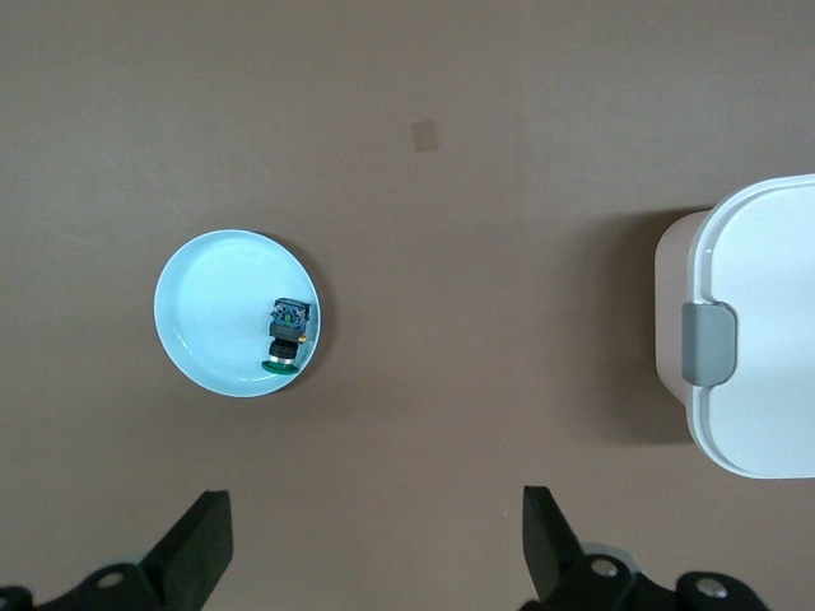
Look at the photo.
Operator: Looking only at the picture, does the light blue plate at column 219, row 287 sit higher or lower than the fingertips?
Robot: higher
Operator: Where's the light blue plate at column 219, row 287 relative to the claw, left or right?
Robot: left
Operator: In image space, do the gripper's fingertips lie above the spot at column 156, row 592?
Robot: yes
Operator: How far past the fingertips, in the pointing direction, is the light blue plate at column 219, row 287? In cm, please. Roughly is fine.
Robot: 39 cm
